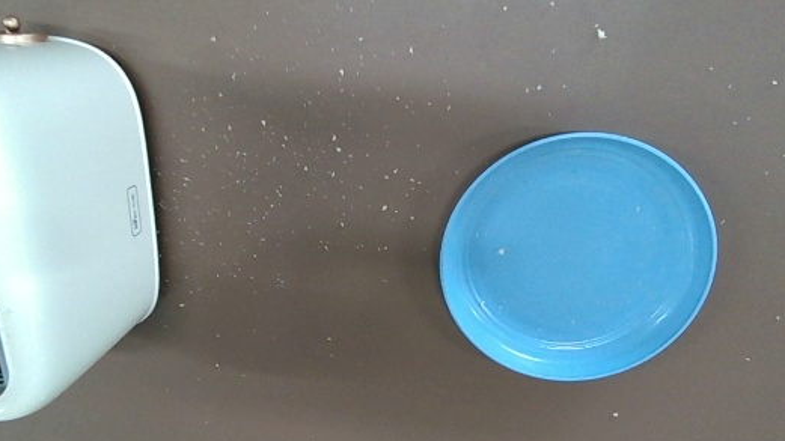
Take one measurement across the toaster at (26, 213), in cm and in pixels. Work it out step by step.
True size ≈ 24.2 cm
Endpoints: (23, 32), (30, 411)
Size in the image = √((30 − 23)² + (411 − 32)²) = 379 px
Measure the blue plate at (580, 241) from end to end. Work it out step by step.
True size ≈ 19.6 cm
Endpoints: (442, 256), (716, 256)
Size in the image = 716 − 442 = 274 px
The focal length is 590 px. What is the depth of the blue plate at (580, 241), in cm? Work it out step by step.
Depth = focal length × true size / size in the image = 590 × 19.6 / 274 = 42.2 cm
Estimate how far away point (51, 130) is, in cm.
33.3
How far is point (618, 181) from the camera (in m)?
0.417
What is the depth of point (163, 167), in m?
0.457
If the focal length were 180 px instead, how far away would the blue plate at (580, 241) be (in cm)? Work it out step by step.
Depth = focal length × true size / size in the image = 180 × 19.6 / 274 = 12.9 cm
